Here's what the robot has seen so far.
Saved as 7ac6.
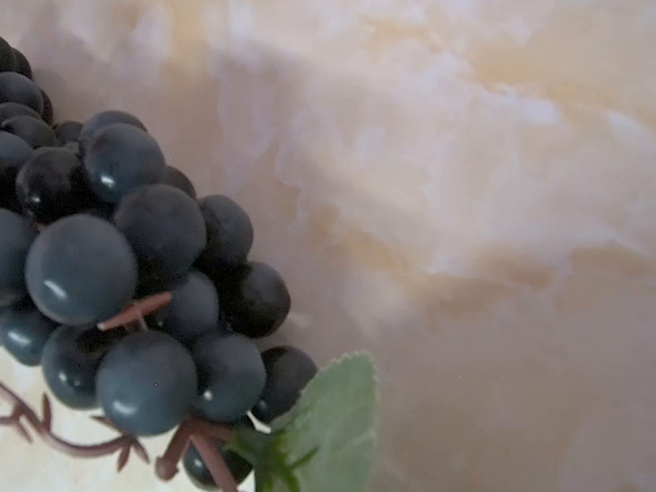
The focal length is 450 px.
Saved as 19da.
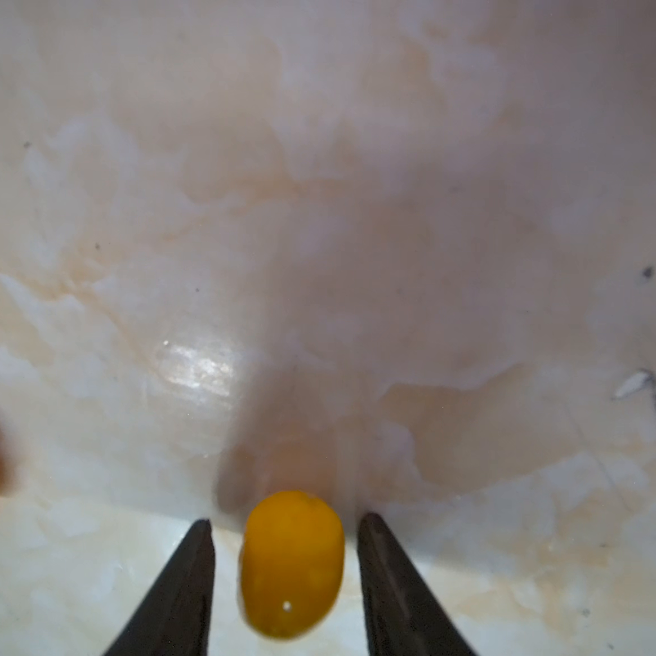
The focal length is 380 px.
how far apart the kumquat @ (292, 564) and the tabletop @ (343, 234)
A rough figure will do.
6cm.
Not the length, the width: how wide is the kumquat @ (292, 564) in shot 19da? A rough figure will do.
2cm.
